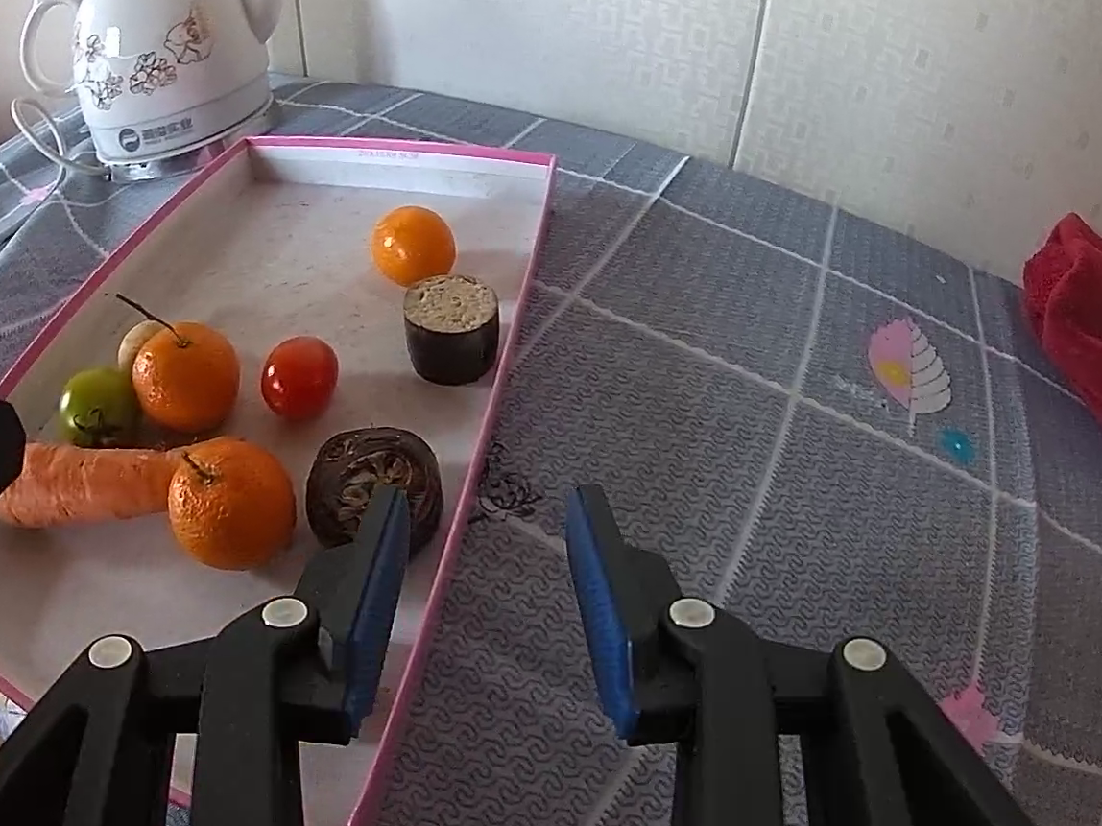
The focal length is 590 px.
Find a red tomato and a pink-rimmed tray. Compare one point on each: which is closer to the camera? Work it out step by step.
Red tomato: pixel (299, 377), depth: about 19.3 cm
Pink-rimmed tray: pixel (256, 251), depth: about 28.4 cm
Comparison: 19.3 < 28.4
Closer: red tomato
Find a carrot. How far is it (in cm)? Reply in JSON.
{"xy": [64, 485], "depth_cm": 15.2}
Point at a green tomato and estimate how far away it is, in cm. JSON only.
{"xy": [96, 412], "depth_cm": 17.4}
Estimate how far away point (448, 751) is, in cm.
12.8
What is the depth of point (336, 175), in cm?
32.6
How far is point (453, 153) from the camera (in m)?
0.30
